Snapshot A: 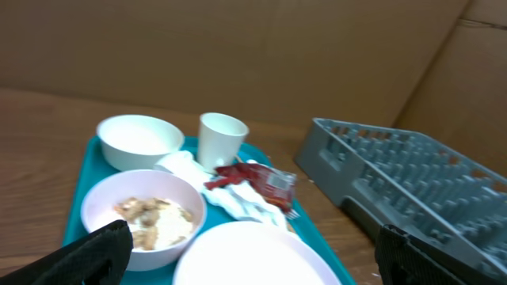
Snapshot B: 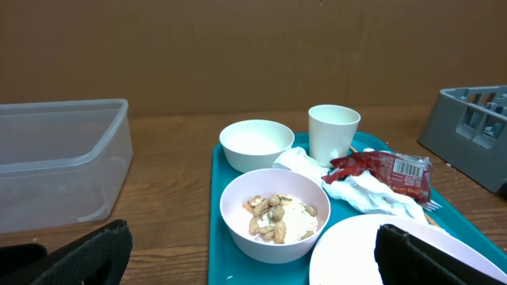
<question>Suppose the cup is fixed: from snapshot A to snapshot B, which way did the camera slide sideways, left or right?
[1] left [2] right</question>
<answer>[1] left</answer>
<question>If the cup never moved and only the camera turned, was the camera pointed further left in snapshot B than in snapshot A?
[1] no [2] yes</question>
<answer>[2] yes</answer>
